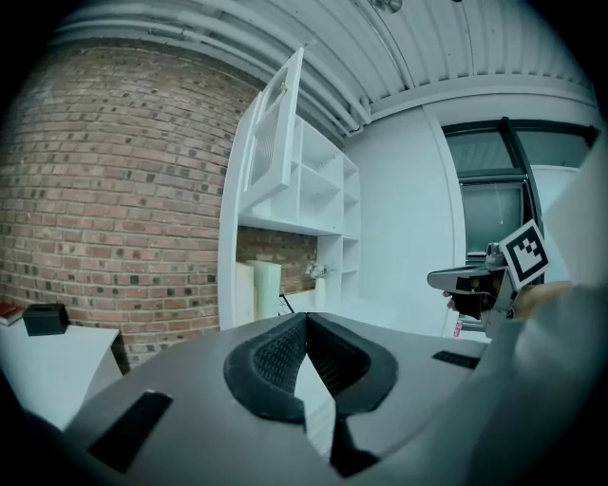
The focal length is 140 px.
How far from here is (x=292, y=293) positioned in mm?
1029

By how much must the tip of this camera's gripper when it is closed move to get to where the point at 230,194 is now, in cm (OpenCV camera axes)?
(-31.3, -25.0, 42.0)

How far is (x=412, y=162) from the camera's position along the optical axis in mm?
1089

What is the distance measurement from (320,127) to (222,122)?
108.6 centimetres

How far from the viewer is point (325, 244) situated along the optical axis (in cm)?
105.1

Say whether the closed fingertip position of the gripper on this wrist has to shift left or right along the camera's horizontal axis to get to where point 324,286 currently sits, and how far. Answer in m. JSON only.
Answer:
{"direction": "right", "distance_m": 0.119}

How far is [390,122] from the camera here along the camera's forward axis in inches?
47.76

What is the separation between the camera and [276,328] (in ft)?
0.267

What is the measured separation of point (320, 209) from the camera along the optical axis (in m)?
1.077

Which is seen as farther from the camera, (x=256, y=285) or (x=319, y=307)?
(x=319, y=307)

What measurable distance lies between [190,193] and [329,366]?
0.834 m

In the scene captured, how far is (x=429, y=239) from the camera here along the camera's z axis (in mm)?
990

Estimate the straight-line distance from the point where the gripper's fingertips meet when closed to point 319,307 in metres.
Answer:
0.876

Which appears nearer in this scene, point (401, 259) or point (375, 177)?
point (401, 259)

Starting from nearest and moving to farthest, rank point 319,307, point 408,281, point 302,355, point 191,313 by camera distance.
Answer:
point 302,355 < point 191,313 < point 319,307 < point 408,281

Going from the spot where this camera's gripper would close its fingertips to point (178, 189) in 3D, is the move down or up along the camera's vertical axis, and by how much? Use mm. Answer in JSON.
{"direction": "up", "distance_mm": 308}

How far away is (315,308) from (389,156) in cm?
159.9

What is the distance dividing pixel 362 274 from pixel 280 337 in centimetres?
143.5

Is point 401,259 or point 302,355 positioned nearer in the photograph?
point 302,355

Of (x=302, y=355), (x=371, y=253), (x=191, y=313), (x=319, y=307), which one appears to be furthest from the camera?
(x=371, y=253)

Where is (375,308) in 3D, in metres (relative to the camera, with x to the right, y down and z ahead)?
(0.495, 0.464, 0.903)

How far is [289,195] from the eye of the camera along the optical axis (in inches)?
26.66

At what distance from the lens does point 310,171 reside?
0.742 m

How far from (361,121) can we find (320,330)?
6.389 feet

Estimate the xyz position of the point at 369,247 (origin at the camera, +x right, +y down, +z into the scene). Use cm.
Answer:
(62.7, 4.9, 134.8)

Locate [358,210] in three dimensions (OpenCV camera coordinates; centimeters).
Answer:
(45.1, -27.2, 116.1)

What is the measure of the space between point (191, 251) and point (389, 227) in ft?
4.891
